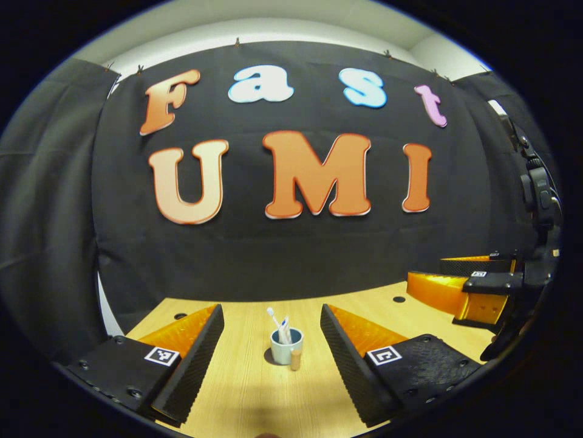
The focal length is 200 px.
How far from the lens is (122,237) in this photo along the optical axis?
1.898ft

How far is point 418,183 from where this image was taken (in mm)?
709

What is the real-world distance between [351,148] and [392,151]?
0.636ft

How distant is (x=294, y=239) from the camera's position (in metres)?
0.714

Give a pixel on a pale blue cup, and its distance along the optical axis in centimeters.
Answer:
(285, 353), 38.5 centimeters

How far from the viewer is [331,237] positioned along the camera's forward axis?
726 millimetres

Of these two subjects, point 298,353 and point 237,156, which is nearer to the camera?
point 298,353

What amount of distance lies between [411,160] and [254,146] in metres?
0.647

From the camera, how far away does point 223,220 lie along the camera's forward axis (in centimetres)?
67.4

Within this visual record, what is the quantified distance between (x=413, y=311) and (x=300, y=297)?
19.87 inches

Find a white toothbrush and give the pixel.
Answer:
(271, 312)

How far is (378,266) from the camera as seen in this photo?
0.785 m

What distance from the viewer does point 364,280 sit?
0.796 m

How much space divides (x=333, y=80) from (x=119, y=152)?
970 mm

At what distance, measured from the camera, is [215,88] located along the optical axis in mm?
570

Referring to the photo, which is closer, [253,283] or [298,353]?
[298,353]

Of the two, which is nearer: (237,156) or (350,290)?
(237,156)

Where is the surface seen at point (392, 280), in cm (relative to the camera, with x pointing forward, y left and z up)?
(81.6, -49.8, -33.0)

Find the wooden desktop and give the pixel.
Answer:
(247, 389)

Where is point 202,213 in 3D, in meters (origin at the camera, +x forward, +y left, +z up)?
(0.654, 0.322, 0.025)
